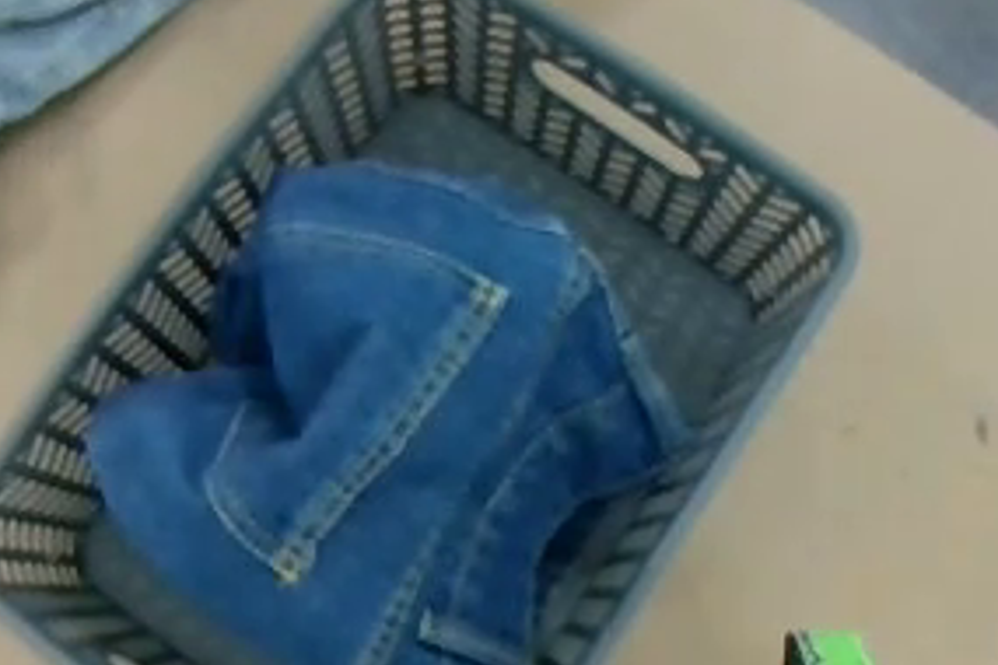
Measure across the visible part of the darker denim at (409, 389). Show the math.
Real span ≈ 19.4 cm
Endpoints: (253, 645), (523, 203)
Apparent span = √((523 − 253)² + (645 − 203)²) = 518 px
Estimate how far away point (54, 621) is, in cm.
42.6
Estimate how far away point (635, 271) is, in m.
0.582
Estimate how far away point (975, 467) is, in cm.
58.9
